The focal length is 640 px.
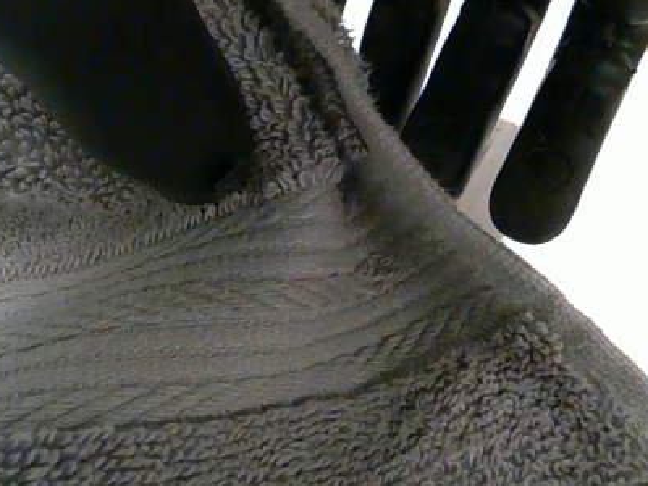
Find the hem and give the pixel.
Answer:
(366,165)

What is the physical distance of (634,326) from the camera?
0.805 ft

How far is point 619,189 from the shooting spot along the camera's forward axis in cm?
32.6

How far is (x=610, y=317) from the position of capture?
24.3 cm

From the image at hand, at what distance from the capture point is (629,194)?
0.327m

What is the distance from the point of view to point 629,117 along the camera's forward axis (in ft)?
1.357
